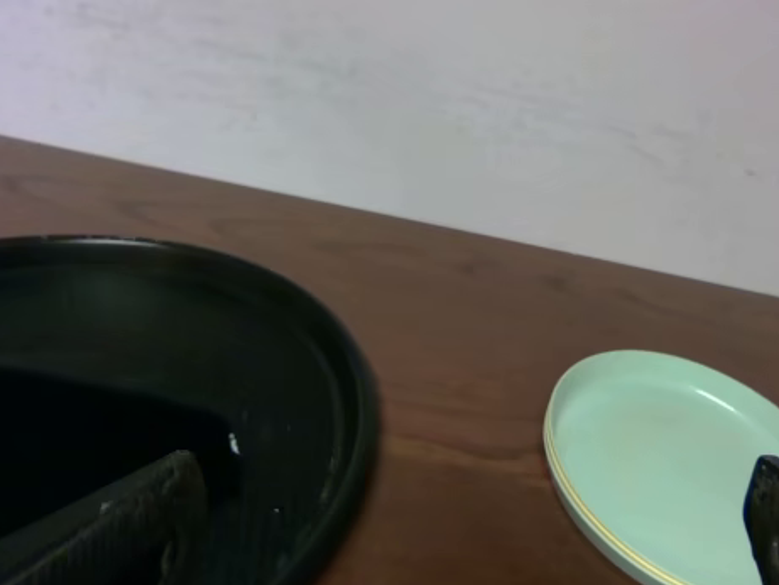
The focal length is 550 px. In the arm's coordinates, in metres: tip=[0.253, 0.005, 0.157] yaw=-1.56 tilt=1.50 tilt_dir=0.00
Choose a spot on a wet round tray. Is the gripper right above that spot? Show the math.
Wet round tray: at (147, 318)
Where the gripper would land: below the image
Gap right in the image ≈ -0.204 m
Gap up in the image ≈ 0.254 m
Image right, in the arm's axes = (cos(yaw), sin(yaw)) = (cos(-1.56), sin(-1.56)) = (0.011, -1.000)
Image up, in the arm's axes = (-sin(yaw), cos(yaw)) = (1.000, 0.011)
Move = gap right × image right + gap up × image up = -0.204 × (0.011, -1.000) + 0.254 × (1.000, 0.011) = (0.252, 0.207) m
New position = tip + move = (0.253, 0.005) + (0.252, 0.207) = (0.505, 0.212) m
Distance to move = √(0.252² + 0.207²) = 0.326 m
Lined up (within 0.02 m)? 0.326 ≥ 0.02, so no
